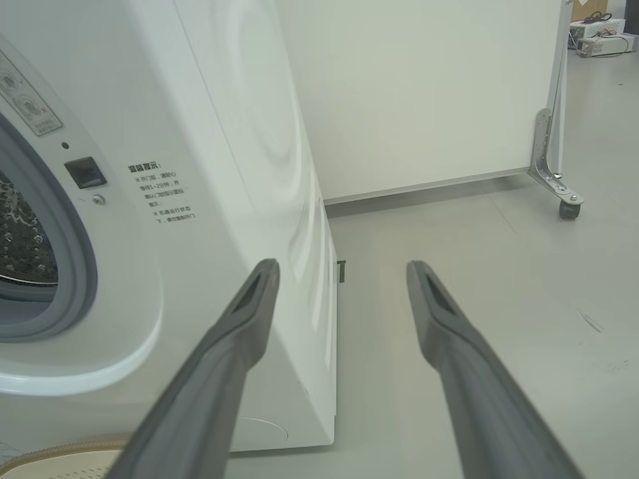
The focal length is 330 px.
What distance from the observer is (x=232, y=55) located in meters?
0.289

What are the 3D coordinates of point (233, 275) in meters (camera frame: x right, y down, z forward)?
(-0.069, 0.029, 0.266)

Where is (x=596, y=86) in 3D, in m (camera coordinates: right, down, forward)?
(1.276, -0.707, 1.436)

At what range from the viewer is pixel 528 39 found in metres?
0.686

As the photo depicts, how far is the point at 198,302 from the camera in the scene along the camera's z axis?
285 millimetres

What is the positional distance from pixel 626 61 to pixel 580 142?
1.174 m

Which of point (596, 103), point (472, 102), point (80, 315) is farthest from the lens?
point (596, 103)

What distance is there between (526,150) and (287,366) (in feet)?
2.746

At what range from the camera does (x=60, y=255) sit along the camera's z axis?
27.4 centimetres

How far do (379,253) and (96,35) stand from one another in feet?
2.349

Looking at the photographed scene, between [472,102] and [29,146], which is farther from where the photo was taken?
[472,102]

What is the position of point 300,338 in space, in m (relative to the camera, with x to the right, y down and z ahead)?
(-0.022, 0.113, 0.374)

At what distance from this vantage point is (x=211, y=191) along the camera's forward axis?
224mm

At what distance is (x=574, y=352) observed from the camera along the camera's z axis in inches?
20.03

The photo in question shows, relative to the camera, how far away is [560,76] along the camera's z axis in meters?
0.738

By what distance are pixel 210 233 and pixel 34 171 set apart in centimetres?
13.1

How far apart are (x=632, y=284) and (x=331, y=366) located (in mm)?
582

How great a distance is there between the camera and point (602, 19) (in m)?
2.006

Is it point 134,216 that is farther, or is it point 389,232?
point 389,232

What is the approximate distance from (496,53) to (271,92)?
0.584 metres

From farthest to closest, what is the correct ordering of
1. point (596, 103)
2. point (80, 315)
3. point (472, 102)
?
point (596, 103), point (472, 102), point (80, 315)

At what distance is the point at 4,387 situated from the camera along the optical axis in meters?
0.383
